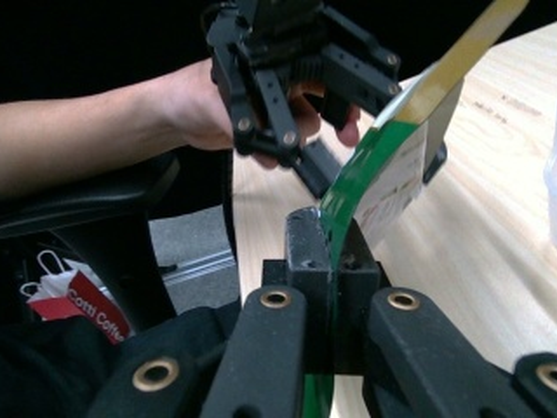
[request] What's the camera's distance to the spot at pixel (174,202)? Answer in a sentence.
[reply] From the viewpoint of this photo, the spot at pixel (174,202) is 121.7 cm away.
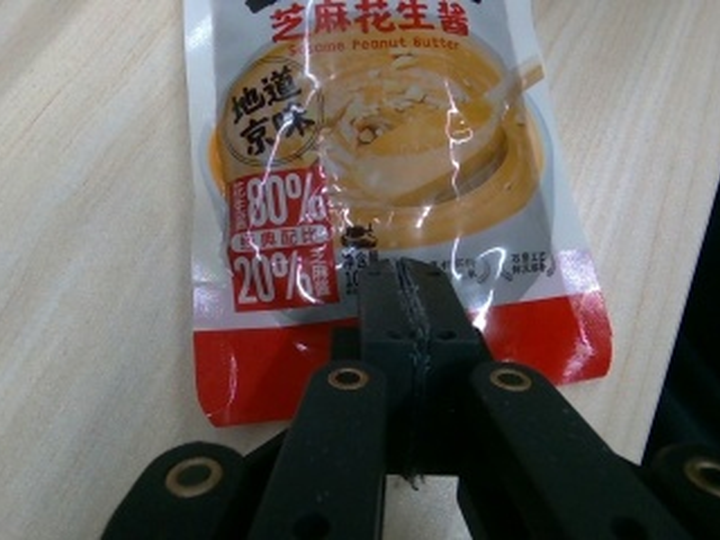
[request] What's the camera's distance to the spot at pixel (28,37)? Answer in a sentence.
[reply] From the viewpoint of this photo, the spot at pixel (28,37) is 11.9 cm away.
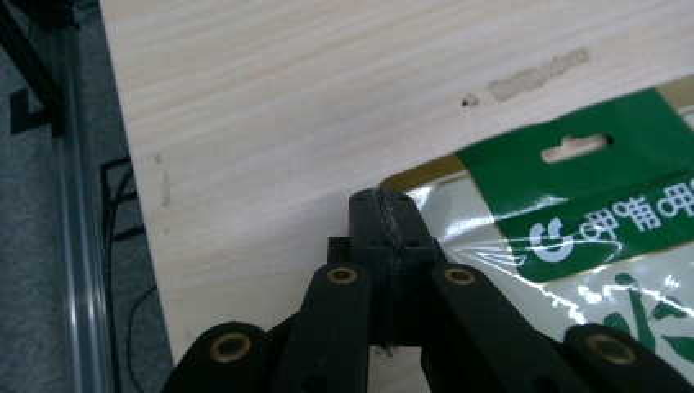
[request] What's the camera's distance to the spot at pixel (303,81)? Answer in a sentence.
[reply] From the viewpoint of this photo, the spot at pixel (303,81) is 13.5 cm away.
